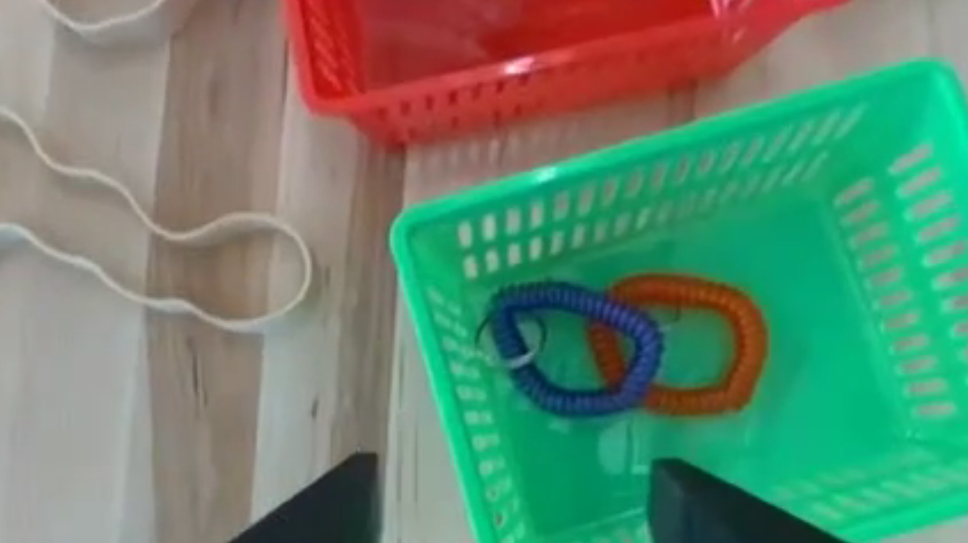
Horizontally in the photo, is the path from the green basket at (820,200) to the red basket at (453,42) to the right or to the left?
left
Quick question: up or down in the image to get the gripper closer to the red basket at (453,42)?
up
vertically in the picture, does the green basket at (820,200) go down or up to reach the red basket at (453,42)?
up
